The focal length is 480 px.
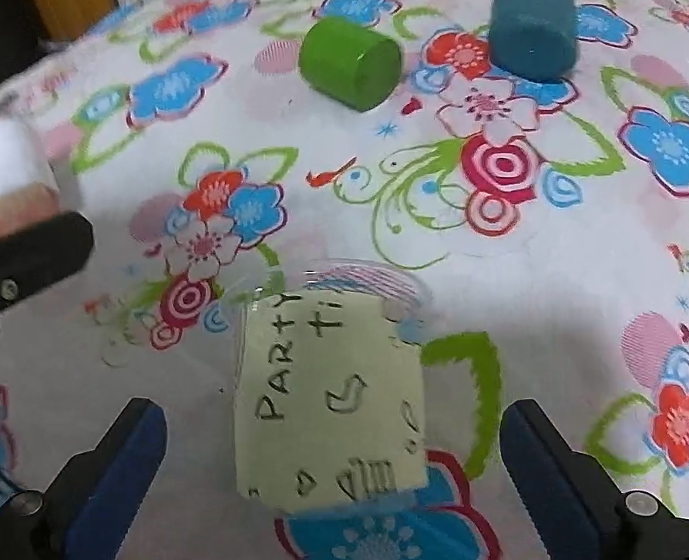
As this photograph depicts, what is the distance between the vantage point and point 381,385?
0.435ft

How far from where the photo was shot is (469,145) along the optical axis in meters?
0.27

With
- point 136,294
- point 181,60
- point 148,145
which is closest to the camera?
point 136,294

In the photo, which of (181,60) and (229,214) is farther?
(181,60)

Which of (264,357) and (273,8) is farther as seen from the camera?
(273,8)

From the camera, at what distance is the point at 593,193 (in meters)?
0.24

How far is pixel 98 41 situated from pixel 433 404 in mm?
503

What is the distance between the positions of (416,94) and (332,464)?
253 millimetres

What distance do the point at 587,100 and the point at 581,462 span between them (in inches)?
11.13

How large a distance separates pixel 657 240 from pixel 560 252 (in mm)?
62

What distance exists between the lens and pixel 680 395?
0.17m

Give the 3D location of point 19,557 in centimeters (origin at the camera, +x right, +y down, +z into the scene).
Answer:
(-5.1, 4.4, 5.3)

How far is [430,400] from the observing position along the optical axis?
0.19 metres

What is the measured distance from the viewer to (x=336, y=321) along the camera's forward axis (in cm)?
13.7

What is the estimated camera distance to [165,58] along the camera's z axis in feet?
1.22

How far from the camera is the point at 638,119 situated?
268mm

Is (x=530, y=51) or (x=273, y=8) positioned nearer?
(x=530, y=51)

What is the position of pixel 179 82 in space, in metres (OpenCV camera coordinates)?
(-0.132, -0.161, 0.344)

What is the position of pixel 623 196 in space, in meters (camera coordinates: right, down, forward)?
(0.159, -0.047, 0.234)

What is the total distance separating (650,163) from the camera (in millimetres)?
246

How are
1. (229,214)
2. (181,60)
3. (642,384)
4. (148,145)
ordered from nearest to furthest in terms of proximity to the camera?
(642,384) → (229,214) → (148,145) → (181,60)

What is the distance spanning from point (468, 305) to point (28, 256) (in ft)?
0.58

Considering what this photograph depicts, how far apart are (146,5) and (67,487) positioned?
0.57 metres
